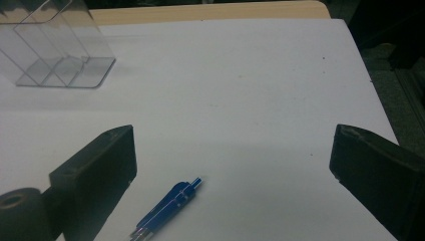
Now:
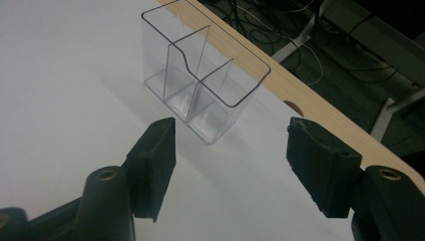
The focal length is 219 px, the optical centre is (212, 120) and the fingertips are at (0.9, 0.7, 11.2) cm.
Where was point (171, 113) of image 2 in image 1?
[54, 90]
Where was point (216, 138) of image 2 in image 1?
[100, 80]
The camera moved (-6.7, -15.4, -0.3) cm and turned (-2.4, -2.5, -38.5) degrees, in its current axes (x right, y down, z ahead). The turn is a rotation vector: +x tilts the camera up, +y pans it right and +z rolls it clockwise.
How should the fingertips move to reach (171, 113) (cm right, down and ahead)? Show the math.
In image 1: (54, 90)
Lens distortion: small
With the camera's turn undone = (54, 90) rotated by (2.4, 2.5, 38.5) degrees = (120, -6)
Parallax in y = -6 - 113 = -119 px
Pixels from centre = -6 - 120 = -126 px
Depth = (focal length * move down - pixels from centre * move ahead) / parallax = (219 * (-15.4) - (-126) * (-0.3)) / (-119) = (-3372.6 - 37.8) / (-119) = -3410.4 / (-119) = 28.7 cm
Right of the camera = (x - centre x) * depth / focal length = (171 - 212) * 28.7 / 219 = -5.4 cm
Down from the camera = (y - centre y) * depth / focal length = (113 - 120) * 28.7 / 219 = -0.9 cm
Offset = (right, down, depth) - fingertips = (-5.4, -0.9, 28.7) - (0.9, 0.7, 11.2) = (-6.3, -1.6, 17.5) cm
Between the fingers? no
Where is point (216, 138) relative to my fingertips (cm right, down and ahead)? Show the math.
In image 1: (100, 80)
Lens distortion: small
With the camera's turn undone = (100, 80) rotated by (2.4, 2.5, 38.5) degrees = (161, 14)
Parallax in y = 14 - 138 = -124 px
Pixels from centre = 14 - 120 = -106 px
Depth = (focal length * move down - pixels from centre * move ahead) / parallax = (219 * (-15.4) - (-106) * (-0.3)) / (-124) = (-3372.6 - 31.8) / (-124) = -3404.4 / (-124) = 27.5 cm
Right of the camera = (x - centre x) * depth / focal length = (216 - 212) * 27.5 / 219 = 0.5 cm
Down from the camera = (y - centre y) * depth / focal length = (138 - 120) * 27.5 / 219 = 2.3 cm
Offset = (right, down, depth) - fingertips = (0.5, 2.3, 27.5) - (0.9, 0.7, 11.2) = (-0.4, 1.6, 16.3) cm
Between the fingers? no
